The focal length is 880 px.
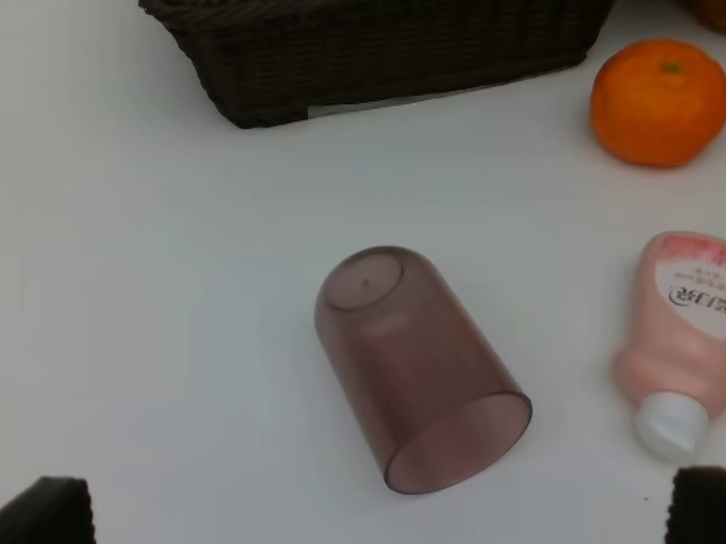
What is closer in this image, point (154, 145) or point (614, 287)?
point (614, 287)

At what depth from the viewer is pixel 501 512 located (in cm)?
35.1

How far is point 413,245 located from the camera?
1.456 feet

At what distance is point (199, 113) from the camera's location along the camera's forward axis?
513 millimetres

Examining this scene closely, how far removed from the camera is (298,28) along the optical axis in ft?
1.454

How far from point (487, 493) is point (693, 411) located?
8.7 cm

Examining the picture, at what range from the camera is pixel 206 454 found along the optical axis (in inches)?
14.57

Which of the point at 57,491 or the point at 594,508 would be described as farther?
the point at 594,508

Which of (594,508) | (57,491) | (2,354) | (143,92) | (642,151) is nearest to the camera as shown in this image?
(57,491)

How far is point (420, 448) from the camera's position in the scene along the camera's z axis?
34.1cm

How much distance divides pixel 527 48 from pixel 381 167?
10.7 cm

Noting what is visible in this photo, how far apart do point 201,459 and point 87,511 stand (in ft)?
0.843

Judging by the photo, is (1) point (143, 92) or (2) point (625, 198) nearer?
(2) point (625, 198)

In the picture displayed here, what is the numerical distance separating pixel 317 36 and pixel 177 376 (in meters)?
0.186

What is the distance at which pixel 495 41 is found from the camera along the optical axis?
487 mm

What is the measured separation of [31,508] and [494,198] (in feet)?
1.250

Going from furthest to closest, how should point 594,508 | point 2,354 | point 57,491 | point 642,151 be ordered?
point 642,151 → point 2,354 → point 594,508 → point 57,491

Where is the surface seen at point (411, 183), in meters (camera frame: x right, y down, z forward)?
(0.026, -0.048, 0.473)

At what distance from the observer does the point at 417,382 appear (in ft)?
1.073

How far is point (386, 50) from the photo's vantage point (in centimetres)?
47.3

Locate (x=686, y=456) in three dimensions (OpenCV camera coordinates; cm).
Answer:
(12.7, 7.3, 35.0)

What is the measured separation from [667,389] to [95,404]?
24.2 centimetres

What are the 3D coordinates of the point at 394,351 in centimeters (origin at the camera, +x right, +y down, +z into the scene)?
(1.2, 3.1, 34.0)
